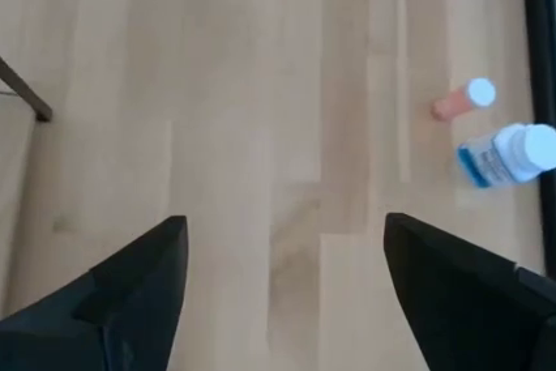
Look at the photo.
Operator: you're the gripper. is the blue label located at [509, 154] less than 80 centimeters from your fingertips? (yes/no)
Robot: yes
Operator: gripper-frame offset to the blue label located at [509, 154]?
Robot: right by 22.0 centimeters, down by 6.5 centimeters, forward by 25.2 centimeters
